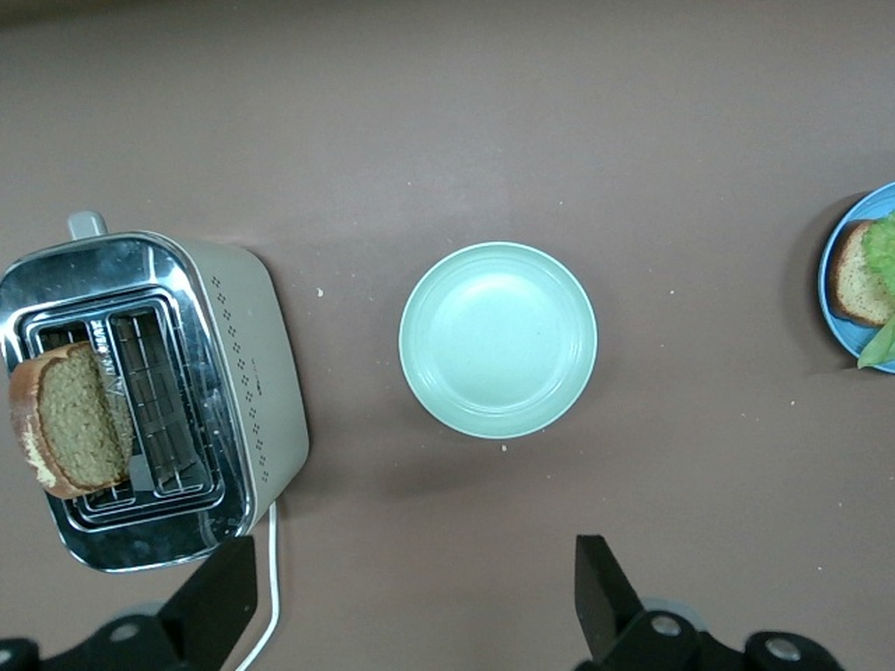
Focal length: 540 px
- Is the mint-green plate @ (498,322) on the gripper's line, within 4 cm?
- No
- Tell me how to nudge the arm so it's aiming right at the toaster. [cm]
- Left: 18.3 cm, then up: 6.0 cm
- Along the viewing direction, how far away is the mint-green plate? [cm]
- 55.8 cm
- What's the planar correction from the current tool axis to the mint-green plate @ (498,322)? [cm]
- Right: 5.7 cm, then up: 4.7 cm
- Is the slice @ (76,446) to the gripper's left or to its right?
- Left
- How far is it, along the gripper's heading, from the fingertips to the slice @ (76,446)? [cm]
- 20.0 cm
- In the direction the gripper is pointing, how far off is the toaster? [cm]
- 22.2 cm
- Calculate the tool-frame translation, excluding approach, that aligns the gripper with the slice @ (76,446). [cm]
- Left: 24.7 cm, then down: 2.7 cm
